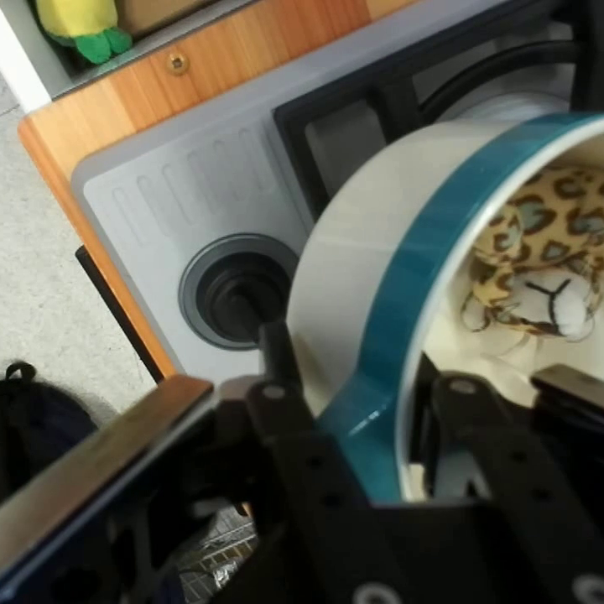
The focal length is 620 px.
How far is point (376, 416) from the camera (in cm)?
13.4
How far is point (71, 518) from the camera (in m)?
0.093
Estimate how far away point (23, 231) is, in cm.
74.4
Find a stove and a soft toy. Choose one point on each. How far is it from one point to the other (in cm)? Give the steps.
Stove: pixel (205, 195), depth: about 21.1 cm
Soft toy: pixel (82, 32), depth: about 24.0 cm
Offset in the image plane: about 8.5 cm
Depth offset = 24.0 - 21.1 = 2.9 cm
Distance = sqrt(offset in the image plane^2 + depth offset^2) = sqrt(8.5^2 + 2.9^2) = 9.0 cm
